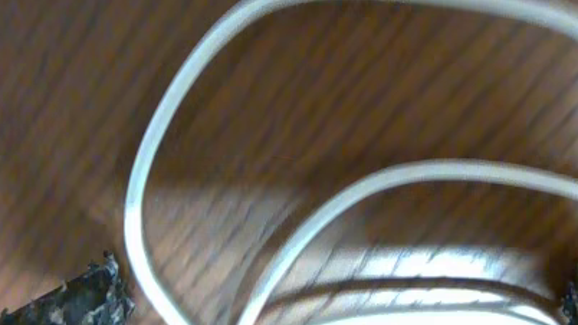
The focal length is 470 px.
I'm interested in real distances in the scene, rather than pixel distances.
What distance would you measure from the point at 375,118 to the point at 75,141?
0.056 meters

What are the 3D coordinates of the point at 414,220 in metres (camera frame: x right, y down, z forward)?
(0.025, 0.011, 0.089)

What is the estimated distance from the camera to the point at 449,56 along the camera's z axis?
0.077 m

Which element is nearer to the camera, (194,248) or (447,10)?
(447,10)

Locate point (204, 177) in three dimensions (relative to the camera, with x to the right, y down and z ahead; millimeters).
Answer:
(-16, 3, 91)

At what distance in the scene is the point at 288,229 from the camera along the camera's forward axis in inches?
3.66

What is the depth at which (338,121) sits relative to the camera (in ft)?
0.276

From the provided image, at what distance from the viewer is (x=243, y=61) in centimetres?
8.2

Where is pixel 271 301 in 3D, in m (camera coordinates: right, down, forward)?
(-0.003, 0.029, 0.100)

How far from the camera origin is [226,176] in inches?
3.56

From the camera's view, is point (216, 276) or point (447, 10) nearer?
point (447, 10)

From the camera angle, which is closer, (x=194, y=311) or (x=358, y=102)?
(x=358, y=102)

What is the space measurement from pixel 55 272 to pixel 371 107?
74mm

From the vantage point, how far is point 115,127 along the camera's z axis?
90 millimetres

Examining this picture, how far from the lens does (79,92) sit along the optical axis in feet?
0.288

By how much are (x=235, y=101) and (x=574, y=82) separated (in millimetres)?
60

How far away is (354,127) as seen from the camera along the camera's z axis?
0.084 m

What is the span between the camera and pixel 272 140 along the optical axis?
0.285 feet

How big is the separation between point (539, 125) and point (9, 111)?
0.319 ft
